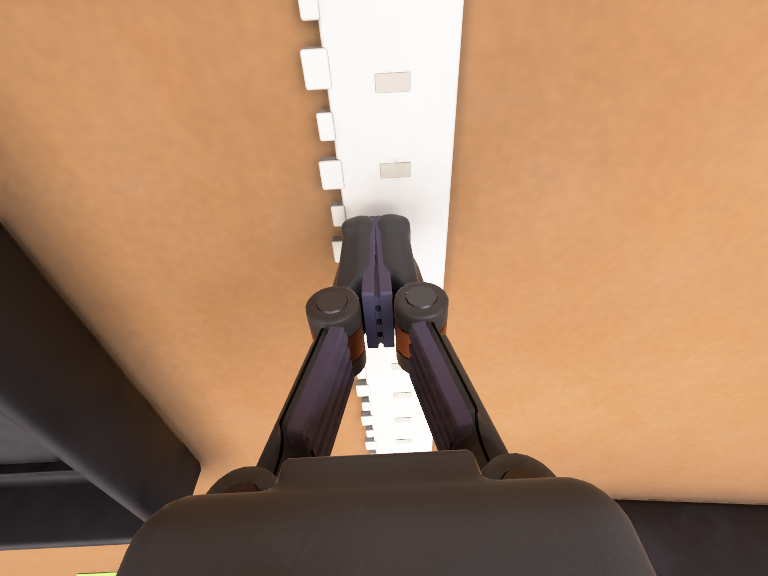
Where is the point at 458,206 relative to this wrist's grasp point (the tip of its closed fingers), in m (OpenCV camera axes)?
(0.035, -0.026, 0.026)

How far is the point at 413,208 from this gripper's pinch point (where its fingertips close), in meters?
0.036

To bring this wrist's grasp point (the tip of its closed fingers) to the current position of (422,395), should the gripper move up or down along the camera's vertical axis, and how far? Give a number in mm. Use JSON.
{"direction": "down", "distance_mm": 37}

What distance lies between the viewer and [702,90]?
13.5 centimetres

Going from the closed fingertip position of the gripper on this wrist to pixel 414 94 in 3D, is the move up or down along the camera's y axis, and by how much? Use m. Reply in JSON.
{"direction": "up", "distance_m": 0.058}

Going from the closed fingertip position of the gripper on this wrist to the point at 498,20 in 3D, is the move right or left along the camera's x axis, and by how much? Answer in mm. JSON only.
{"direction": "right", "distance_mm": 39}

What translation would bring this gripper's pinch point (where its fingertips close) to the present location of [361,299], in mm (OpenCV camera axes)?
(-5, 13, -20)

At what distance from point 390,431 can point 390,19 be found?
249 millimetres

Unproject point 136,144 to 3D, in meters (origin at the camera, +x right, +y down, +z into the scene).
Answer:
(-0.094, -0.054, 0.142)

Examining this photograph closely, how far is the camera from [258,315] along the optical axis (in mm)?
202

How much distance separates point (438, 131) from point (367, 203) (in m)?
0.039

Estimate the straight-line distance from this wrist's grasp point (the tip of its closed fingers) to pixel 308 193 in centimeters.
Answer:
4.7

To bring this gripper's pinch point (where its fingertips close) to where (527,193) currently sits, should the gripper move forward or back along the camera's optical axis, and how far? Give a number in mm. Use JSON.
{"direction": "forward", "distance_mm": 23}

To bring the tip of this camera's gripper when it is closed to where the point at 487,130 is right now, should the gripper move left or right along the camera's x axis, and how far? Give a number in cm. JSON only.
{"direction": "right", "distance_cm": 4.1}

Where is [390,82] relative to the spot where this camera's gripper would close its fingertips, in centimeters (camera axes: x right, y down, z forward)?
(0.4, -6.0, -1.0)

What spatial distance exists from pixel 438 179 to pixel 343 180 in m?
0.038

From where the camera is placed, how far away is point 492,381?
0.810 ft

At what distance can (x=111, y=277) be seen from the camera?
0.599 ft

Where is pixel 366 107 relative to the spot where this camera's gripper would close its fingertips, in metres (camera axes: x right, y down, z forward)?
(-0.004, -0.054, -0.004)

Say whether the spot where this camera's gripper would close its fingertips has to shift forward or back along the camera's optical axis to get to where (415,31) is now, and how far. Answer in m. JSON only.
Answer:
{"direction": "back", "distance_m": 0.018}
